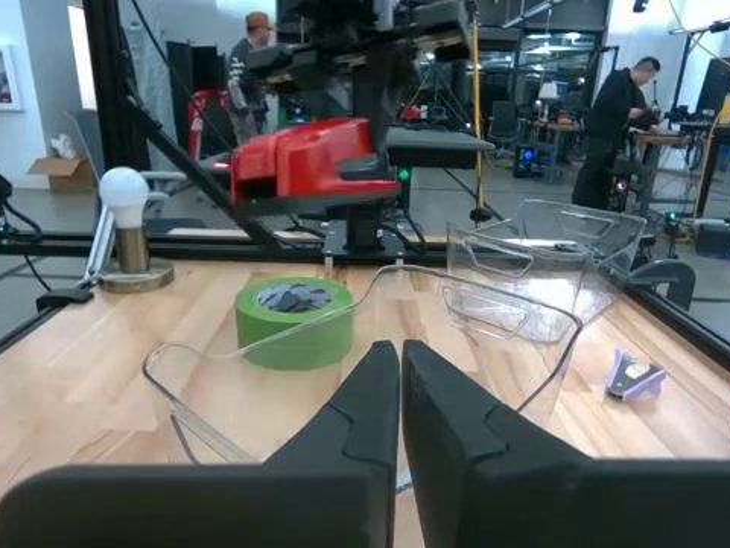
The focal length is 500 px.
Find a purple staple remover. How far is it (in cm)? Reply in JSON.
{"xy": [627, 387], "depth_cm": 43.6}
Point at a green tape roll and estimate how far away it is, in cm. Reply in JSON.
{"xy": [283, 302], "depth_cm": 50.2}
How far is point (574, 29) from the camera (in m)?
5.01
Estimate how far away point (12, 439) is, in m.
0.36
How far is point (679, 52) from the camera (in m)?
4.72
